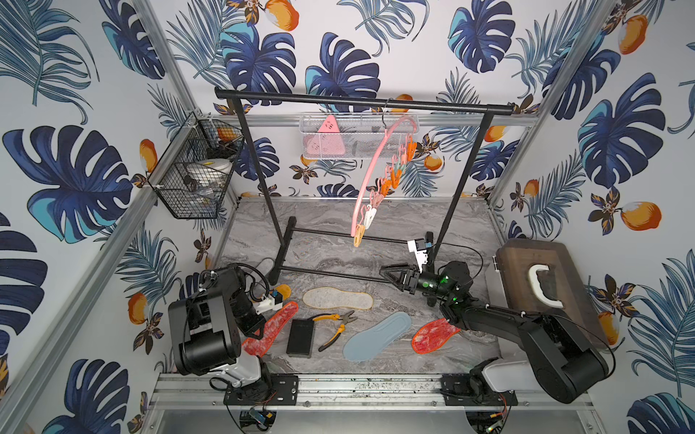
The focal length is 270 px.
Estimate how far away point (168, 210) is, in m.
0.774
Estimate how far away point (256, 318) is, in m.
0.776
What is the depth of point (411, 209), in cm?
121.1
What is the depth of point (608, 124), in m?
0.708
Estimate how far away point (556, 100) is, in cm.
87.8
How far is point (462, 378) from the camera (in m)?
0.775
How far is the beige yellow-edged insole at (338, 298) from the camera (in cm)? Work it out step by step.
Actual size ≈ 24.5 cm
Edges: (302, 297), (373, 299)
Apparent size = sqrt((373 - 302)^2 + (299 - 297)^2) = 71 px
Distance from the camera = focal length * actual size / apparent size = 270 * 24.5 / 71 = 93.2 cm
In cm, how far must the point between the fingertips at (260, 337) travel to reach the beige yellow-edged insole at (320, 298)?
22.1
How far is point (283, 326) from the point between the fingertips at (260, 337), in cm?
7.5
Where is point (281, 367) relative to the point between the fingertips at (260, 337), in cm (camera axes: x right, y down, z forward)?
7.4, 7.6, -3.8
